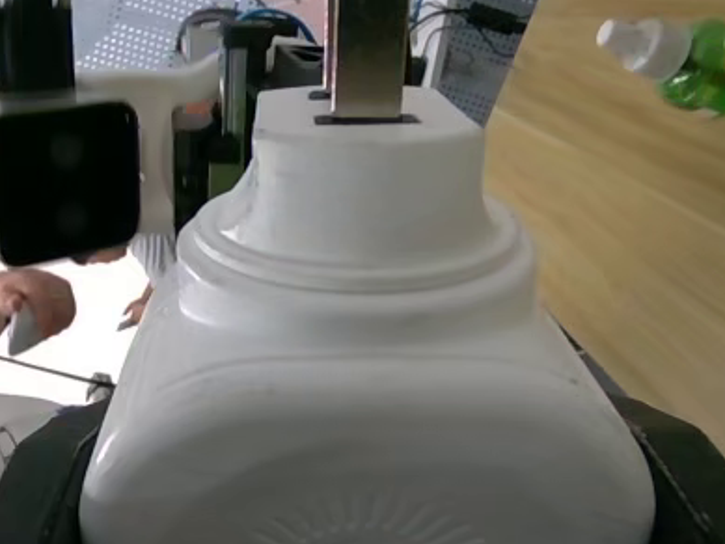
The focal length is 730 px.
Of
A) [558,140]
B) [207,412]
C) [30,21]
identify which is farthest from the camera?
[558,140]

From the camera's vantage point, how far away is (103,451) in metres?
0.065

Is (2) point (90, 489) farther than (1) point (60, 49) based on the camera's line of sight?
No

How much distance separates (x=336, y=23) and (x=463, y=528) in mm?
49

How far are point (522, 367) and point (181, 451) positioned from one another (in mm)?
32

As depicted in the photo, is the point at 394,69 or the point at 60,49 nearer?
the point at 394,69

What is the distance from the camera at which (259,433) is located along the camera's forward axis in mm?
62

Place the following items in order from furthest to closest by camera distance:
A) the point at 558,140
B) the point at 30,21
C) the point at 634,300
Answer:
the point at 558,140
the point at 634,300
the point at 30,21

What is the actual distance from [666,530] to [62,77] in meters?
0.170

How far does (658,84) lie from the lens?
41.3 cm

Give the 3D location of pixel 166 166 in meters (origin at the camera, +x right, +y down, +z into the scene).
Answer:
(-0.054, -0.029, 0.200)

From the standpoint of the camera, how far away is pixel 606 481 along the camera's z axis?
0.068m

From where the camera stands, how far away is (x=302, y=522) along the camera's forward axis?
0.219 feet

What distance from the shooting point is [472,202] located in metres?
0.071

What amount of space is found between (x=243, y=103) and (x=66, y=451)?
135 millimetres

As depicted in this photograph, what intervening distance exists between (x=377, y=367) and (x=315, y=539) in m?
0.018

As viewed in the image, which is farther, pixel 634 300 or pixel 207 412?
pixel 634 300

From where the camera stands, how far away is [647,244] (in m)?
0.437

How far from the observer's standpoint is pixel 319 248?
2.69 inches

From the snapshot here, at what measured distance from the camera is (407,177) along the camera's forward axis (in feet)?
0.217

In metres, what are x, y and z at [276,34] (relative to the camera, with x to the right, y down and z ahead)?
(-0.024, -0.066, 0.207)

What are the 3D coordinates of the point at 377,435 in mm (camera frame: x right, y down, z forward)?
(1, 14, 63)

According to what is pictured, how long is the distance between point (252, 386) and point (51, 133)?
139mm
